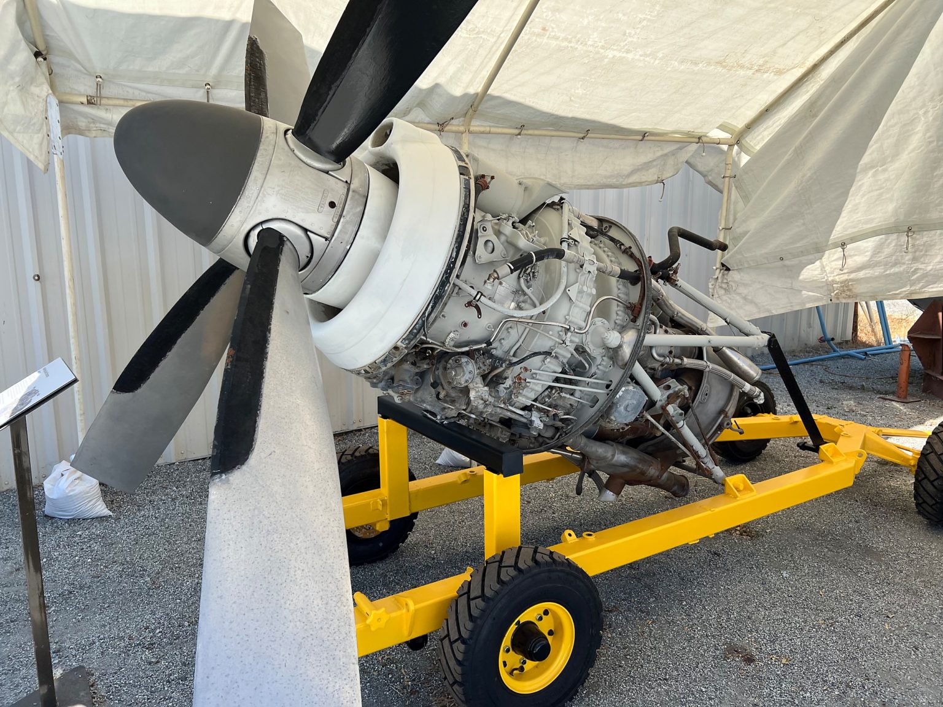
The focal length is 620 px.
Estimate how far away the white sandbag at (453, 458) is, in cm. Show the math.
Endpoints: (441, 452), (473, 466)
Actual size: about 24.0 cm
Size in pixels = sqrt((473 - 441)^2 + (466 - 452)^2) = 35 px
Distance = focal length * actual size / size in pixels = 620 * 24.0 / 35 = 425.1 cm
